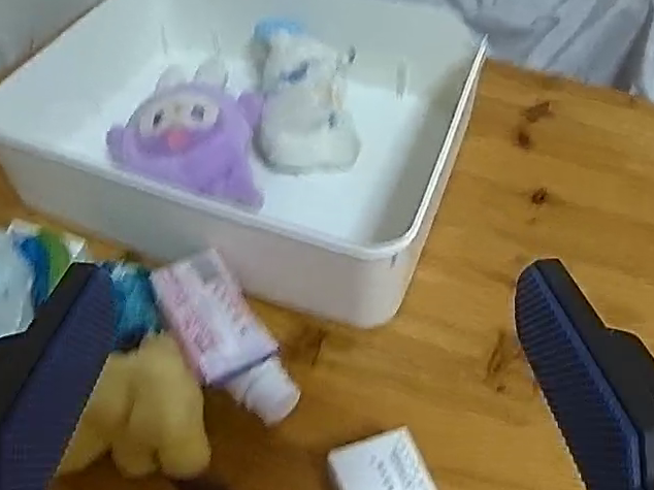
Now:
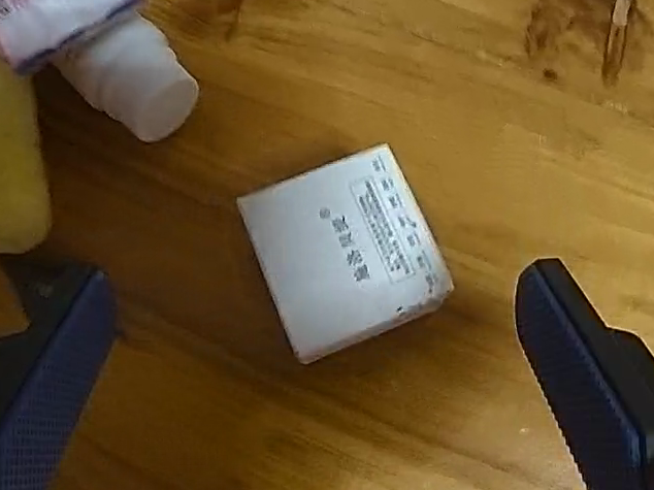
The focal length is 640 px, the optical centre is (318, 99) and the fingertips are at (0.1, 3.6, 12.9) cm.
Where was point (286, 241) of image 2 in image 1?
[348, 474]
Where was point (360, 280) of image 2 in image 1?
out of view
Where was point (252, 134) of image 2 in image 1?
[325, 420]
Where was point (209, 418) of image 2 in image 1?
out of view
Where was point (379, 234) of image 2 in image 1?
[399, 471]
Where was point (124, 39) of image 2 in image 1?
[261, 369]
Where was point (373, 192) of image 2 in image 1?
[397, 451]
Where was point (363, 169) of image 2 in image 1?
[391, 439]
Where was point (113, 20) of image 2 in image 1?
[263, 362]
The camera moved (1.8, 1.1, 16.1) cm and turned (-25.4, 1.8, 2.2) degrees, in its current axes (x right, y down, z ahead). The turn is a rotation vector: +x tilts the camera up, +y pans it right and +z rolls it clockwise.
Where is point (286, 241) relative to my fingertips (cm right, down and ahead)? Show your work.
Match in image 1: (348, 474)
Lens distortion: too large to triangulate
Depth by eye ≈ 14.6 cm
Right of the camera = (x - centre x) · depth / focal length = (286 - 318) · 14.6 / 640 = -0.7 cm
Down from the camera = (y - centre y) · depth / focal length = (241 - 99) · 14.6 / 640 = 3.2 cm
Offset = (right, down, depth) - fingertips = (-0.7, 3.2, 14.6) - (0.1, 3.6, 12.9) = (-0.8, -0.4, 1.7) cm
If I closed now, would that point be between the fingertips? no
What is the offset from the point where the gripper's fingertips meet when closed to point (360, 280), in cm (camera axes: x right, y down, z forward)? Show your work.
Match in image 1: out of view, so can't triangulate
Depth by eye ≈ 14.1 cm
Right of the camera = (x - centre x) · depth / focal length = (360 - 318) · 14.1 / 640 = 0.9 cm
Down from the camera = (y - centre y) · depth / focal length = (280 - 99) · 14.1 / 640 = 4.0 cm
Offset = (right, down, depth) - fingertips = (0.9, 4.0, 14.1) - (0.1, 3.6, 12.9) = (0.8, 0.4, 1.2) cm
If I closed now, would that point be between the fingertips? maybe
